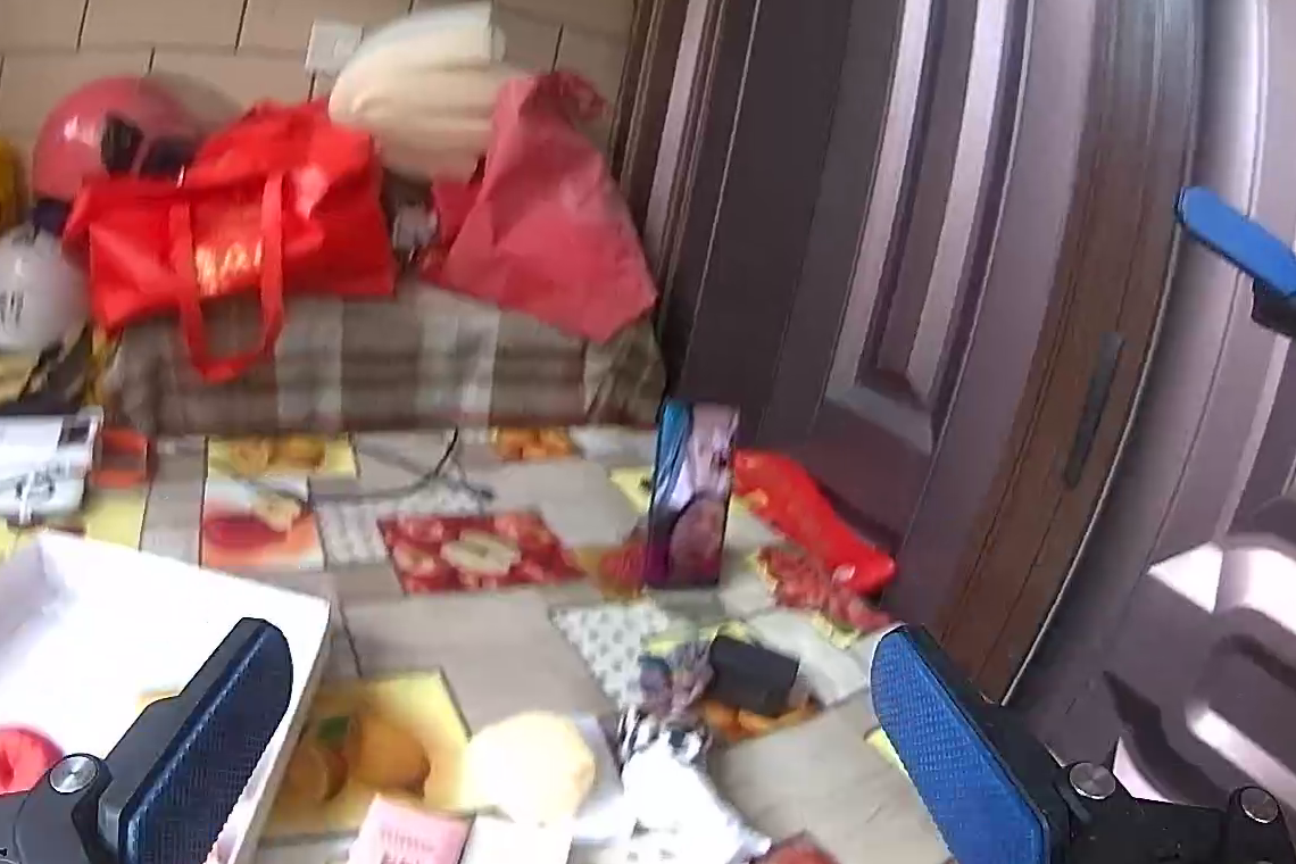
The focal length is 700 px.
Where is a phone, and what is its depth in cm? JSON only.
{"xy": [690, 497], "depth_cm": 59.5}
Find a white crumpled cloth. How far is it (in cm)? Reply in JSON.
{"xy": [671, 787], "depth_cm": 35.4}
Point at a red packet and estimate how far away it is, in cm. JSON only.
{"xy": [813, 520], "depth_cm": 96.3}
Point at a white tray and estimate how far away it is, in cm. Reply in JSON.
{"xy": [57, 628], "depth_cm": 37.9}
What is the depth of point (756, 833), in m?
0.340
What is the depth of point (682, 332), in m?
1.021
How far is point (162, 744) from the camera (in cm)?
7.2
